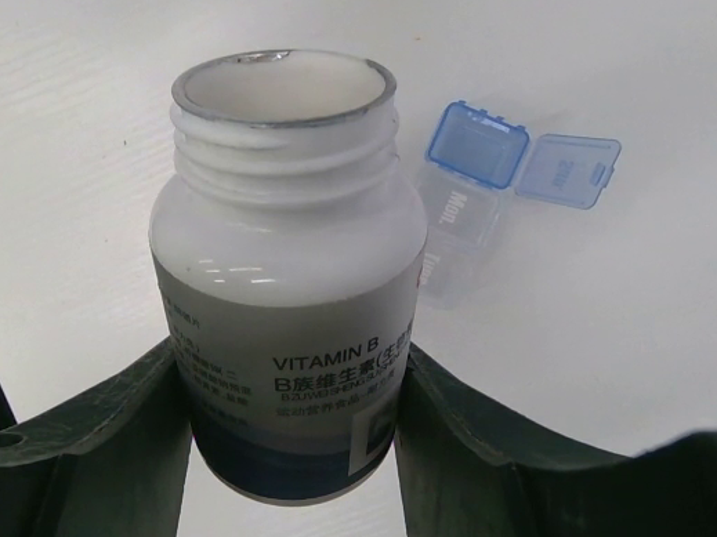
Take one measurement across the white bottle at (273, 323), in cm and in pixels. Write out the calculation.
True size ≈ 9.0 cm
Edge pixels: (248, 494), (314, 52)
Apparent size = √((314 − 248)² + (494 − 52)²) = 447 px
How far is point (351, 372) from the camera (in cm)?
9.3
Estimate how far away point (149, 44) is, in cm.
25.4
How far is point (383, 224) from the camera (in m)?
0.082
